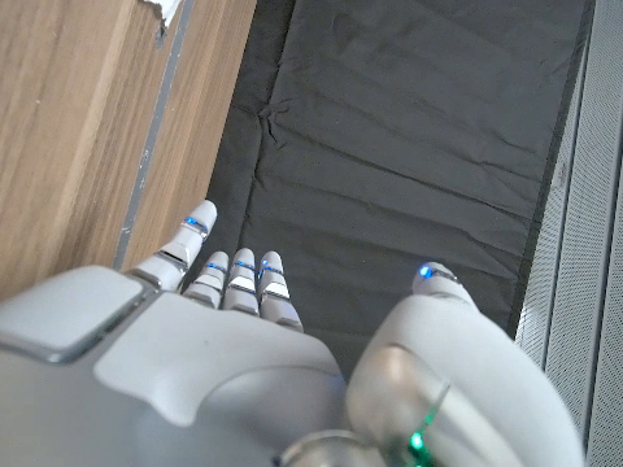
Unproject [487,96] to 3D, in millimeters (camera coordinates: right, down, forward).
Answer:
(451, -326, 774)

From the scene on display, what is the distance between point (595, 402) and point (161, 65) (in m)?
1.706

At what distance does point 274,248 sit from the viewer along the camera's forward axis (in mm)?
618

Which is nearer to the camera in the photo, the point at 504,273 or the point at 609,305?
the point at 504,273

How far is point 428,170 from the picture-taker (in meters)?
0.735

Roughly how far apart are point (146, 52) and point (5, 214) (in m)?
0.141

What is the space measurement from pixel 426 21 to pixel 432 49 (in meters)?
0.064

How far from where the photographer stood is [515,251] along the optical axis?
0.788 m

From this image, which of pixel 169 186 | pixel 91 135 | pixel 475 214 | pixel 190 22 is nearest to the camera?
pixel 91 135

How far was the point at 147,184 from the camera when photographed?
0.255 metres

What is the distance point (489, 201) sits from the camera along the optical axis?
2.534 feet

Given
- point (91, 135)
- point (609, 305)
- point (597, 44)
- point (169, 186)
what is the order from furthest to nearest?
1. point (597, 44)
2. point (609, 305)
3. point (169, 186)
4. point (91, 135)

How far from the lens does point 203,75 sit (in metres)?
0.339

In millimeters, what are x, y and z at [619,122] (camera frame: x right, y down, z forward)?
(1286, -427, 1281)

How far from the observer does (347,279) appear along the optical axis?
66.8cm

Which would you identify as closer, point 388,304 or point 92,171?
point 92,171

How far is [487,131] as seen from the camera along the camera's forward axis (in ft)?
2.541

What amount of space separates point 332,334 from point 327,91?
1.688 ft

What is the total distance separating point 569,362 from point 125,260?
1703mm

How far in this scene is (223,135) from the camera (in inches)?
23.27

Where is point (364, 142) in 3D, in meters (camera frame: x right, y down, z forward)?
(0.123, -0.199, 0.692)

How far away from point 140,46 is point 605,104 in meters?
1.865

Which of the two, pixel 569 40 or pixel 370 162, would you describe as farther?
pixel 569 40
